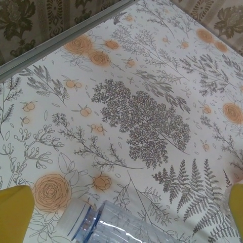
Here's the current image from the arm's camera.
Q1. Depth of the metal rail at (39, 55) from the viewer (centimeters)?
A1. ~30.0 cm

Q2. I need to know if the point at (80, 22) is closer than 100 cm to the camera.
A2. yes

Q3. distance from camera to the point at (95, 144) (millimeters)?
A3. ~248 mm

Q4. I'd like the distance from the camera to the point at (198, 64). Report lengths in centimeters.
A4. ~36.1 cm

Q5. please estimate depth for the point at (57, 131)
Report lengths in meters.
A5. ~0.243 m

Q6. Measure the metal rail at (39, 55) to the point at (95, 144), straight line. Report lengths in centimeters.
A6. ~16.5 cm

